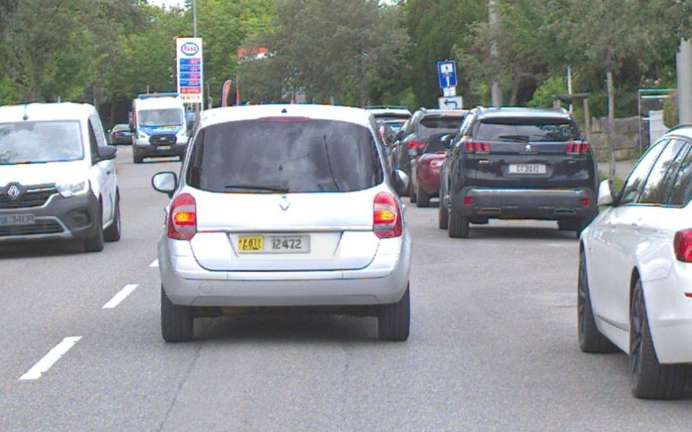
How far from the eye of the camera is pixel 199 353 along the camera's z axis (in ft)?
59.6

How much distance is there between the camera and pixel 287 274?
17.6m

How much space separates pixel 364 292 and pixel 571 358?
54.6 inches

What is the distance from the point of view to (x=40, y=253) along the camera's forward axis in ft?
109

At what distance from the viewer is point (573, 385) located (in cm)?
1616

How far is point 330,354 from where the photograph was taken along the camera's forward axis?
1802cm

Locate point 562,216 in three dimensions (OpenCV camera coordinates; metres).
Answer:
(2.62, 0.01, 34.32)

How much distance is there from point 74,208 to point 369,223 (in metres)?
15.4

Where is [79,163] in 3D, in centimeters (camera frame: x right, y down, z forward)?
(-315, -61, 3342)

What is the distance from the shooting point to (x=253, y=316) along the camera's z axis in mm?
17758

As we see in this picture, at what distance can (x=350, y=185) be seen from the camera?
692 inches

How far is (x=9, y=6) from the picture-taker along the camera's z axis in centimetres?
5271

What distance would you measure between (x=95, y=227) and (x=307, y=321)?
48.2 feet

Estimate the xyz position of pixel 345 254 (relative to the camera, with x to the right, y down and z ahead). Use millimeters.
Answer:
(-3, 240, 17730)

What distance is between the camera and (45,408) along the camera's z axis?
15.1 m
